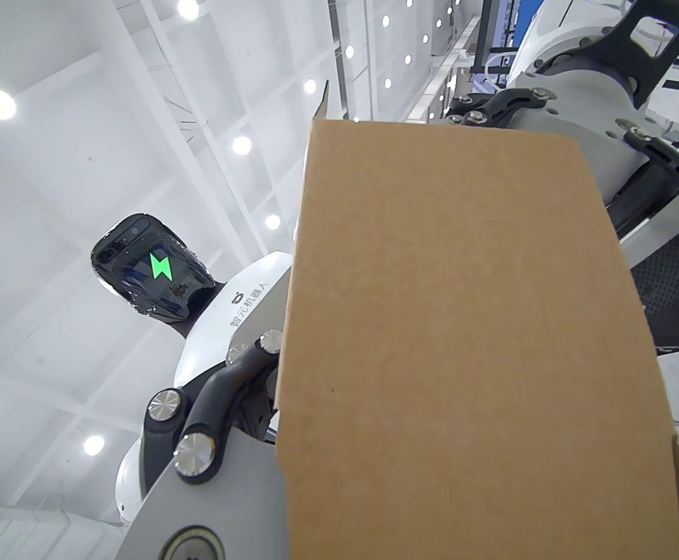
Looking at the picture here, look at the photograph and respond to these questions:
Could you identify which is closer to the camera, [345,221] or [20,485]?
[345,221]

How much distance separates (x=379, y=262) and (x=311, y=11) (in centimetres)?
573.2

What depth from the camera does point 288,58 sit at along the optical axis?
12.965ft

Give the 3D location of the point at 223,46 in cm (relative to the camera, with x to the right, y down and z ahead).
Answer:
(-150.2, -300.2, 327.6)

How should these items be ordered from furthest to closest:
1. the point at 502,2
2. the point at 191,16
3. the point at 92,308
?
the point at 92,308 > the point at 191,16 > the point at 502,2

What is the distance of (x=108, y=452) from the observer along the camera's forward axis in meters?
4.158

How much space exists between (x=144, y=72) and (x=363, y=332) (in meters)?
4.089

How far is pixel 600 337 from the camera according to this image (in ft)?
0.196

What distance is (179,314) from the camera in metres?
0.520

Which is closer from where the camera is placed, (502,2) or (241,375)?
(241,375)

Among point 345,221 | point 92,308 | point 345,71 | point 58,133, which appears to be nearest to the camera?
point 345,221

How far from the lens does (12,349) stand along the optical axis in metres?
2.960

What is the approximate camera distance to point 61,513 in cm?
391.5

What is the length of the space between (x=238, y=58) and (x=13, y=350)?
4.583m

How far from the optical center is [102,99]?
2.700m

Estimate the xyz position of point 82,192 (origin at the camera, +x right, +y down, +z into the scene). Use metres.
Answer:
(-2.921, -0.973, 2.910)

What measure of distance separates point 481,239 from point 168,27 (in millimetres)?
4450

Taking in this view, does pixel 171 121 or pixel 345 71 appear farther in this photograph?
pixel 345 71

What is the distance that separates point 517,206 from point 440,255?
0.027m

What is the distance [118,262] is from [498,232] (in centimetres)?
57.8

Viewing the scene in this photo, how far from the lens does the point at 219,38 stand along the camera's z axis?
3208 mm

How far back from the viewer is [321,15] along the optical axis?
4103 millimetres

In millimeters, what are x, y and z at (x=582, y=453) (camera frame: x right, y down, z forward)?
(43, 31, 52)
